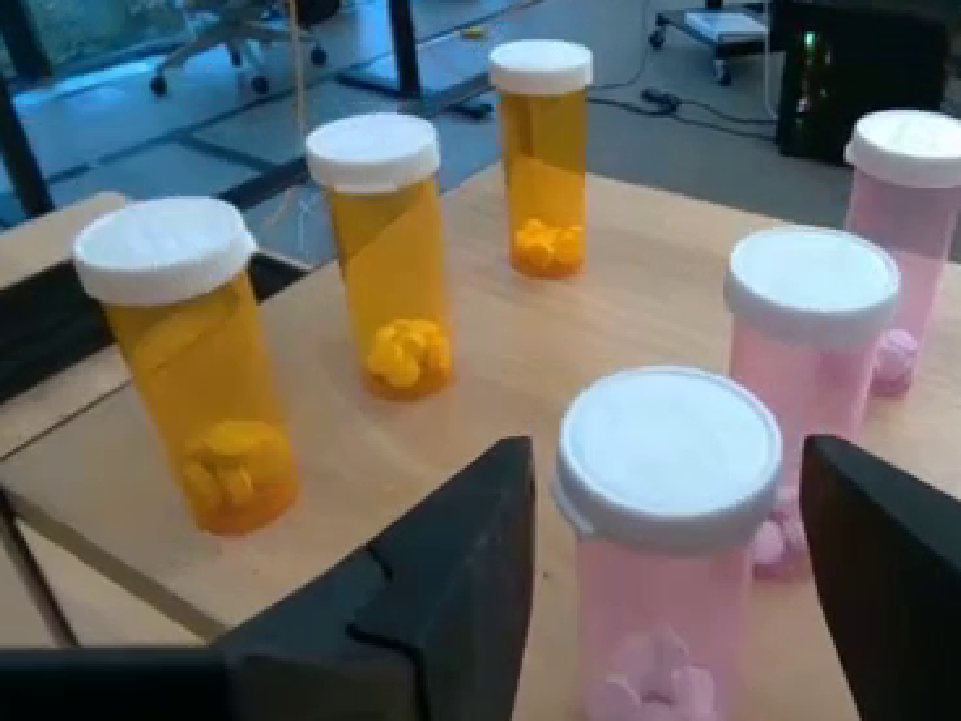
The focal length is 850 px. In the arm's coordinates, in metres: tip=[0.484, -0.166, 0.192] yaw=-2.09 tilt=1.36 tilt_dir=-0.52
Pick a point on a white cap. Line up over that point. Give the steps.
White cap: pixel (669, 453)
Where the gripper would land: (684, 469)
Gap right in the image ≈ -0.002 m
Gap up in the image ≈ -0.006 m
Image right, in the arm's axes = (cos(yaw), sin(yaw)) = (cos(-2.09), sin(-2.09)) = (-0.496, -0.868)
Image up, in the arm's axes = (-sin(yaw), cos(yaw)) = (0.868, -0.496)
Move = gap right × image right + gap up × image up = -0.002 × (-0.496, -0.868) + (-0.006) × (0.868, -0.496) = (-0.004, 0.005) m
New position = tip + move = (0.484, -0.166) + (-0.004, 0.005) = (0.480, -0.161) m
Length of the move = √((-0.004)² + 0.005²) = 0.006 m
Lined up already (within 0.02 m)? 0.006 < 0.02, so yes
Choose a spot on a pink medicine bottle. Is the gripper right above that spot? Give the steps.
Pink medicine bottle: pixel (808, 280)
Where the gripper would land: (684, 469)
Gap right in the image ≈ 0.022 m
Gap up in the image ≈ 0.031 m
Image right, in the arm's axes = (cos(yaw), sin(yaw)) = (cos(-2.09), sin(-2.09)) = (-0.496, -0.868)
Image up, in the arm's axes = (-sin(yaw), cos(yaw)) = (0.868, -0.496)
Move = gap right × image right + gap up × image up = 0.022 × (-0.496, -0.868) + 0.031 × (0.868, -0.496) = (0.016, -0.034) m
New position = tip + move = (0.484, -0.166) + (0.016, -0.034) = (0.500, -0.200) m
Length of the move = √(0.016² + (-0.034)²) = 0.038 m
Lined up (within 0.02 m)? 0.038 ≥ 0.02, so no
